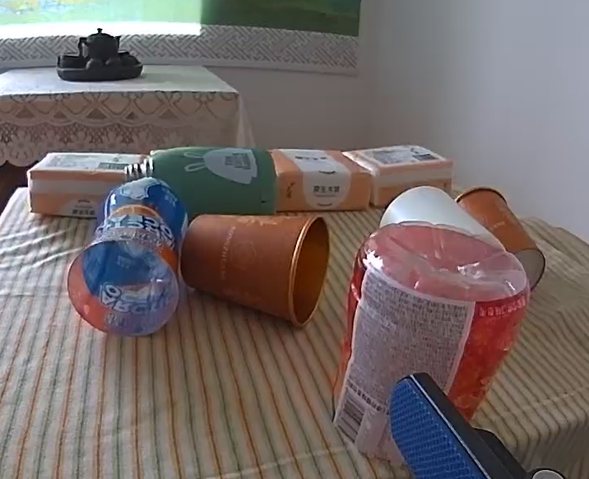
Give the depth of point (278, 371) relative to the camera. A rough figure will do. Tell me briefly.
It's about 29 centimetres away.
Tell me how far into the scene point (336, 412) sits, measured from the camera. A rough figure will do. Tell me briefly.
It's about 25 centimetres away.
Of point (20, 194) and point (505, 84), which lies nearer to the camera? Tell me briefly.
The closer one is point (20, 194).
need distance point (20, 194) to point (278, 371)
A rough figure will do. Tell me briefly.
Just about 36 centimetres.
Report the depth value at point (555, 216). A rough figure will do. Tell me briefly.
Somewhere near 115 centimetres.
